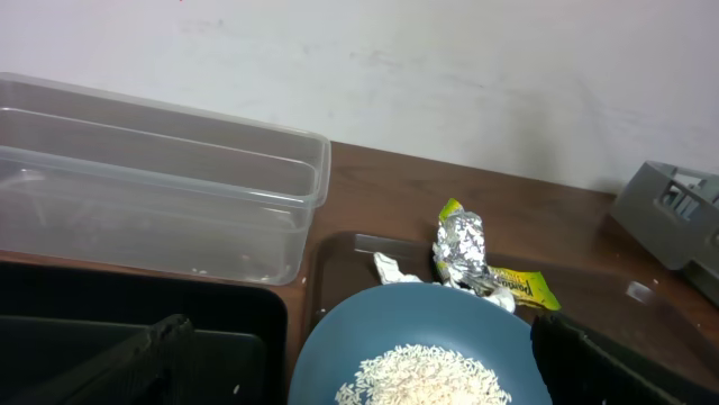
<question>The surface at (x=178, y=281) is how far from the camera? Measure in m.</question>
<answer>Approximately 0.243m</answer>
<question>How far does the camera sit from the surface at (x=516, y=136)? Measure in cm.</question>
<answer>Approximately 63.2cm</answer>
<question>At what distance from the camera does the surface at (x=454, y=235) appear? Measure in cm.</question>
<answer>Approximately 37.3cm</answer>
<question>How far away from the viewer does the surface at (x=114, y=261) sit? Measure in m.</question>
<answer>Approximately 0.295m</answer>
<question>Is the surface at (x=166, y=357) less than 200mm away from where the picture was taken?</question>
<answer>Yes</answer>
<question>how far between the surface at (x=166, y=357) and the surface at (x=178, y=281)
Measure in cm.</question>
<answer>Approximately 17.4cm</answer>
